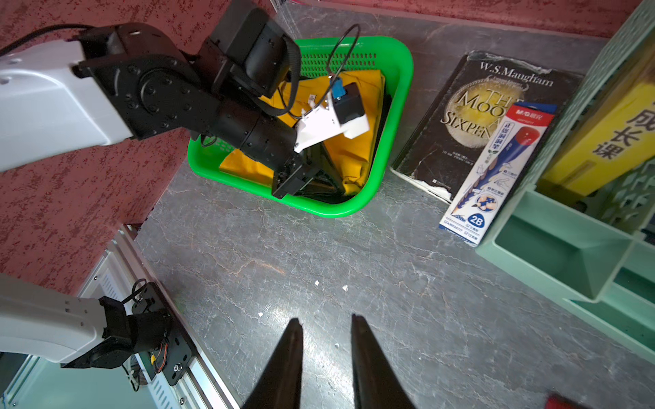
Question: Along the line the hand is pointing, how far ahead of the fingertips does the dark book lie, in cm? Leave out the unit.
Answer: 29.9

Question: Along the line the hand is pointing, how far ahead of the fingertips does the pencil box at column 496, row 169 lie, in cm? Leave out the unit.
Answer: 21.9

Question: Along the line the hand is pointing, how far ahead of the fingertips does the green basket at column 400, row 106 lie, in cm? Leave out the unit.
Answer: 28.1

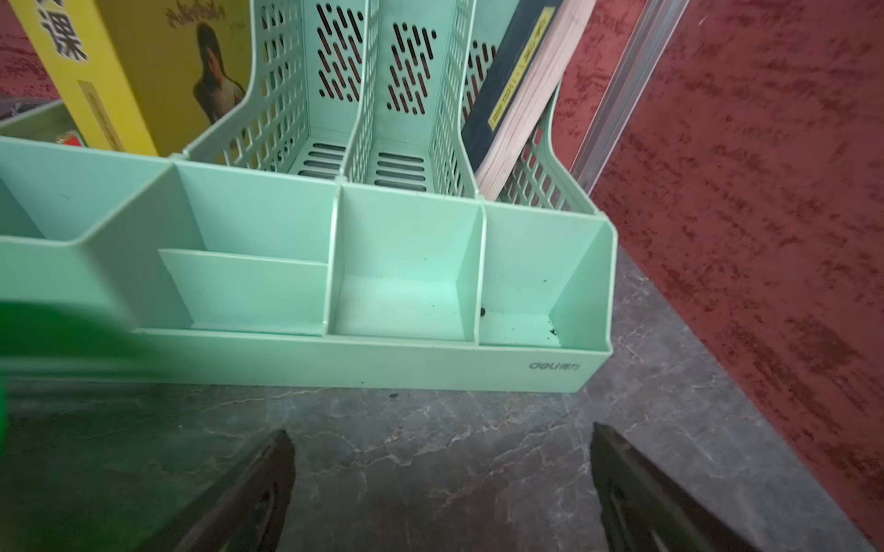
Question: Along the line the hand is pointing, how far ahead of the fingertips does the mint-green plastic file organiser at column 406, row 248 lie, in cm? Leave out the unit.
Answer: 11.7

